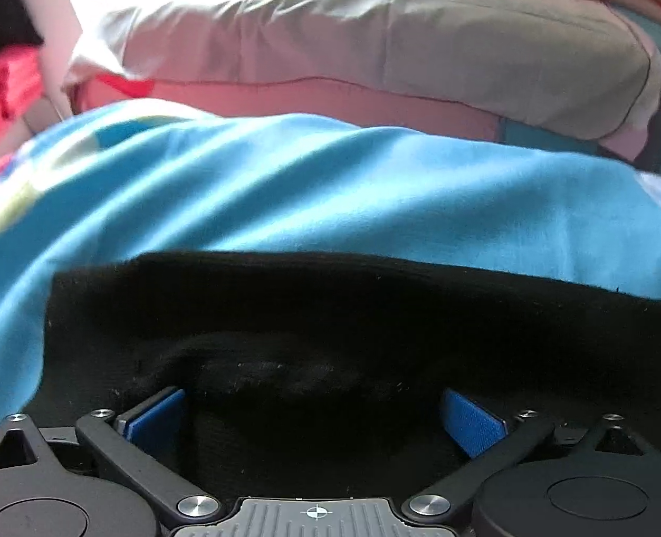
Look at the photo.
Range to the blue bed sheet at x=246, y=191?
about 8.3 in
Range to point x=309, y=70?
about 23.3 in
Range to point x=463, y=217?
about 7.7 in
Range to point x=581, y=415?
about 4.9 in
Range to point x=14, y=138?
about 54.4 in
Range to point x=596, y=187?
about 8.1 in
